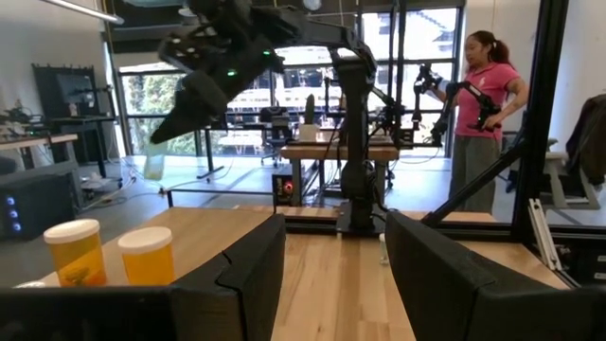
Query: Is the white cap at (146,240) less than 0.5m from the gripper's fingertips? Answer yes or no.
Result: Yes.
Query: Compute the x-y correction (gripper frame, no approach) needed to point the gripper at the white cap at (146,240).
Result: 0.156m left, 0.096m down.
